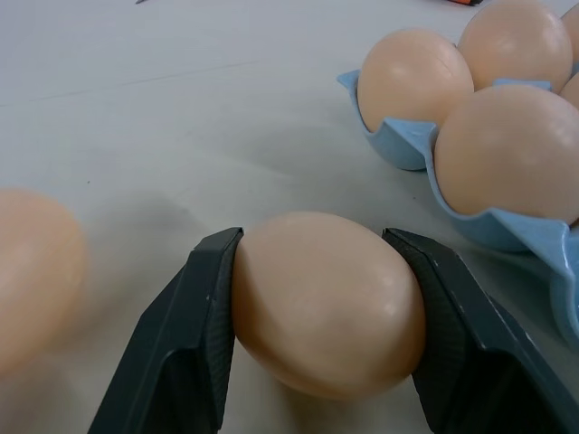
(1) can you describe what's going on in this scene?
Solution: a dark two-fingered gripper has a light brown egg between its fingers over a pale surface. on the right there's a light blue tray with several more eggs in it, and another egg sits off on the left, partly out of view.
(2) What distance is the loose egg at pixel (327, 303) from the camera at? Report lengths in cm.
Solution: 7 cm
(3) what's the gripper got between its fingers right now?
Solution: it's holding a light brown egg.
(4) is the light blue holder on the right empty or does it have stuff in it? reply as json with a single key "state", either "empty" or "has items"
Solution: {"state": "has items"}
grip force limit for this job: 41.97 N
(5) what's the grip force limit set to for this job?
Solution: the grip force limit is 41.97 N.
